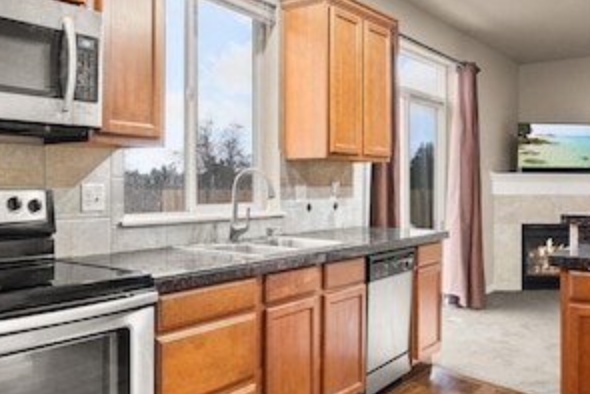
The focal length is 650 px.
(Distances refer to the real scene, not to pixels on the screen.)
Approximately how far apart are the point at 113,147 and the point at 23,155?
345 mm

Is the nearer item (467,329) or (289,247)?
(289,247)

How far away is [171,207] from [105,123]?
92 cm

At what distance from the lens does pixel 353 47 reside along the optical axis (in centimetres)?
383

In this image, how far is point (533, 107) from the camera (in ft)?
26.4

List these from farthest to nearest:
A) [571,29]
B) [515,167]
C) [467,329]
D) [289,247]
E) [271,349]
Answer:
[515,167], [571,29], [467,329], [289,247], [271,349]

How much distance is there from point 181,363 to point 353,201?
98.7 inches

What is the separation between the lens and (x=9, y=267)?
2130 mm

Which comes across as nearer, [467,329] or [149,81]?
[149,81]

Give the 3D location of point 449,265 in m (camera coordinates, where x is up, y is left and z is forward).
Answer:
(-0.65, -1.46, 6.41)

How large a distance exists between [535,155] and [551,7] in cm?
230

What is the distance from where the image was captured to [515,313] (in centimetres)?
611

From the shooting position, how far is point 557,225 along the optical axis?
739 cm

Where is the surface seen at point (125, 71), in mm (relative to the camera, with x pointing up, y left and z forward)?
(466, 632, 2352)

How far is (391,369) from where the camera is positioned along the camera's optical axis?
365cm

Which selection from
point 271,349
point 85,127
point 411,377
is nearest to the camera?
point 85,127

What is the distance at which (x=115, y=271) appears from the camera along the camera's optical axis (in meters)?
2.08

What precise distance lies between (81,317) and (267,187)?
80.4 inches

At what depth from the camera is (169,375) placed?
2.16m

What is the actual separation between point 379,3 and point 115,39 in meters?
2.99

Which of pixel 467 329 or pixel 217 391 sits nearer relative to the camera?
pixel 217 391

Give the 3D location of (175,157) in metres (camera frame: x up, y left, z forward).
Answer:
(0.20, 0.60, 3.17)

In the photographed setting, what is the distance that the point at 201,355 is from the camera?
2.28 m
